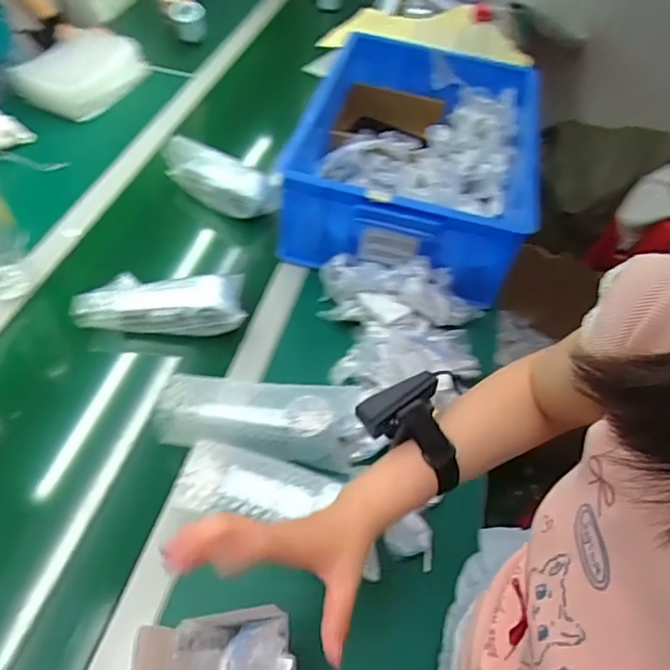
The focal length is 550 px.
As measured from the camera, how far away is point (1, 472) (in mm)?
975

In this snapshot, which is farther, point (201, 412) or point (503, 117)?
point (503, 117)

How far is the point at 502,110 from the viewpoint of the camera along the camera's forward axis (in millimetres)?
939

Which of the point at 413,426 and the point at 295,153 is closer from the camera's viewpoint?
the point at 413,426

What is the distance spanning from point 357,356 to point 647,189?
102.4cm

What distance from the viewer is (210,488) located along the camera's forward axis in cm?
55.4

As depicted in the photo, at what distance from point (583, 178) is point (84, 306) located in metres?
1.471

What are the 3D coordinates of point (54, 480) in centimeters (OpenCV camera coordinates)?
(-53.4, 27.7, 105.1)

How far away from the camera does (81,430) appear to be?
3.461 feet

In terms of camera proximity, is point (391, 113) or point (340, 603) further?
point (391, 113)

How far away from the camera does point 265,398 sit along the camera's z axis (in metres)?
0.633

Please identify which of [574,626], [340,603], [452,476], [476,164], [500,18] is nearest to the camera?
[574,626]

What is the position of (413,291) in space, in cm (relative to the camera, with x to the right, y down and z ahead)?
(10.3, -5.7, 71.8)

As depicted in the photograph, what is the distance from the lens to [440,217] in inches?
28.12

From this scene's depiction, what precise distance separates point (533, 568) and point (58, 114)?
1116 millimetres

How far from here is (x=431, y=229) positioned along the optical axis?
2.405ft

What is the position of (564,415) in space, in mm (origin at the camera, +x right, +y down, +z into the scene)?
(184, 64, 441)

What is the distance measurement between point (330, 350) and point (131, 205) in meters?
0.467

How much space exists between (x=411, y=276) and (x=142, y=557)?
0.455 m

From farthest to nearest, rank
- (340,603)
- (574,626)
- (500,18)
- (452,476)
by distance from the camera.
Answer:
(500,18) → (452,476) → (340,603) → (574,626)

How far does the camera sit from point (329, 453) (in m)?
0.628

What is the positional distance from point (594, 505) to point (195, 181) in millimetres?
821

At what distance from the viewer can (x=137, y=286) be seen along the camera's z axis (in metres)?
0.732
